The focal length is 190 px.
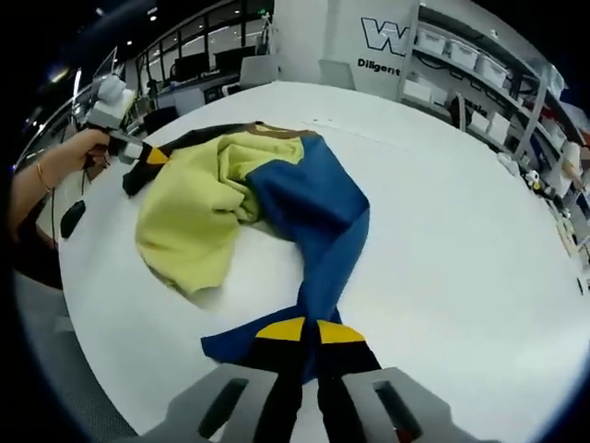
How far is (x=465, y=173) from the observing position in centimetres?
32.1

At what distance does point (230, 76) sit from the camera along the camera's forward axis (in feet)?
4.978

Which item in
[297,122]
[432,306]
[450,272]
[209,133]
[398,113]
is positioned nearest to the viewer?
[432,306]

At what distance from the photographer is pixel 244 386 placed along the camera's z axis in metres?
0.051

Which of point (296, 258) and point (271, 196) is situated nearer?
point (296, 258)

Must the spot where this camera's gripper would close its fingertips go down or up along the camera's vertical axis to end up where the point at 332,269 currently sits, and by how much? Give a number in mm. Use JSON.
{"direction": "up", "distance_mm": 26}

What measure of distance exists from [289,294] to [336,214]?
88 millimetres

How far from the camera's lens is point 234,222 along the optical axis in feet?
0.607

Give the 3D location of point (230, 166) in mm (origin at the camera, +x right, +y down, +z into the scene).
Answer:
(-90, -77, 212)

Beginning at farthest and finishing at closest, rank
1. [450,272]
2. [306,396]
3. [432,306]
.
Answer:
[450,272] > [432,306] > [306,396]

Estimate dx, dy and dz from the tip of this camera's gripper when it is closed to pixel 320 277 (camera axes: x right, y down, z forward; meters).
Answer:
(-0.001, -0.021, 0.011)

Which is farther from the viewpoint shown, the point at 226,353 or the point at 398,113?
the point at 398,113

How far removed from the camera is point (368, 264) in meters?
0.173

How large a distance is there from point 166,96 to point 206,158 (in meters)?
2.573

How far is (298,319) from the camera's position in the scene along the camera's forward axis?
10.3cm

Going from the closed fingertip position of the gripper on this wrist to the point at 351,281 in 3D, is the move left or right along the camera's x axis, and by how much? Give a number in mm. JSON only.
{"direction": "right", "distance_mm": 28}

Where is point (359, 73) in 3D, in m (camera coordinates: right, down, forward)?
(0.660, -1.960, 1.765)

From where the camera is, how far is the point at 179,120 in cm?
45.6

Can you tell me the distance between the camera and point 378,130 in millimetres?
391

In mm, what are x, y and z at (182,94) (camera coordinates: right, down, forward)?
(-1351, -1495, 1413)

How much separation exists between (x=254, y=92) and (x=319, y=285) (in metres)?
0.816

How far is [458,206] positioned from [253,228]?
0.304 meters

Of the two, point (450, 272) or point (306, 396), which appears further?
point (450, 272)

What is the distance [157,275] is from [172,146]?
26.1 cm

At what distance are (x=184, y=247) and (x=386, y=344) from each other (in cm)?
19.9

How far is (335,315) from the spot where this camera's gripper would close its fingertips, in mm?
19

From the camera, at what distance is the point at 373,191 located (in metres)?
0.241
